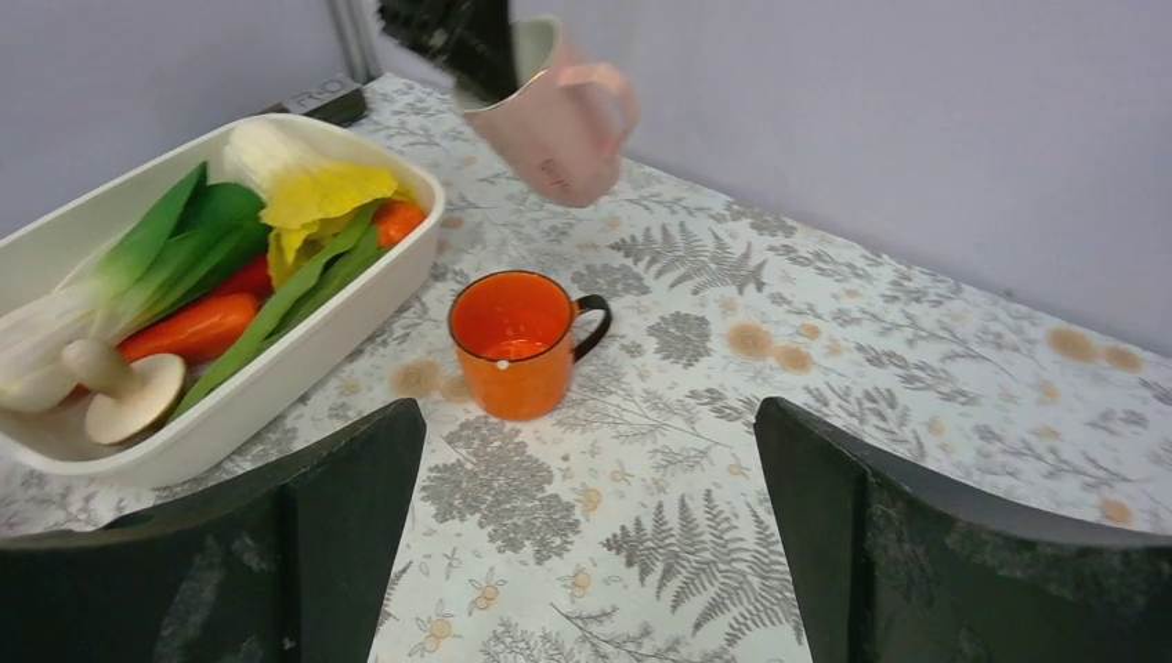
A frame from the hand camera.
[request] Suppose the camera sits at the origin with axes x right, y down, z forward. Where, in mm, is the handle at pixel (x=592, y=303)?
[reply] (0, -27, 453)
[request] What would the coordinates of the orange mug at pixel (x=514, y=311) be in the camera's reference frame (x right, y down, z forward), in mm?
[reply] (-62, -22, 483)
